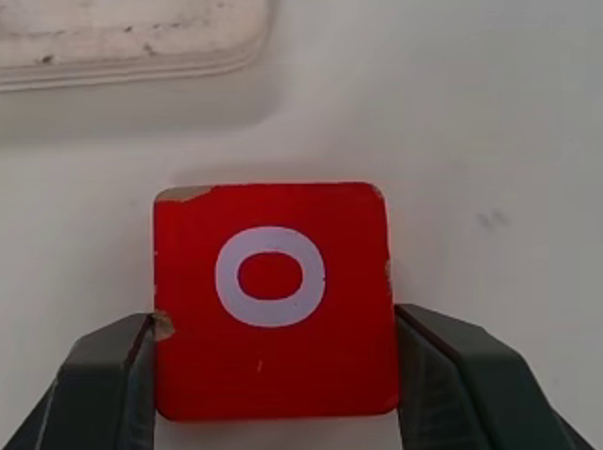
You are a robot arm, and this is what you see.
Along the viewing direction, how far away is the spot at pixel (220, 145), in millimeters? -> 110
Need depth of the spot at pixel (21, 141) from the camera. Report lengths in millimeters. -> 107
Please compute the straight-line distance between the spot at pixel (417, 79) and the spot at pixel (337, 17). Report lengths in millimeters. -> 16
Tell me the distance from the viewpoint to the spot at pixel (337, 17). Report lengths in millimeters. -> 117
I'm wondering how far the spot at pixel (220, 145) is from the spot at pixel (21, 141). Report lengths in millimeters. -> 29
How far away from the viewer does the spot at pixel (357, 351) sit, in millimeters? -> 94
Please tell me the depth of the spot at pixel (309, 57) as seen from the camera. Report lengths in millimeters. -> 115
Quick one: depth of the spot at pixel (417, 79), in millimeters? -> 117
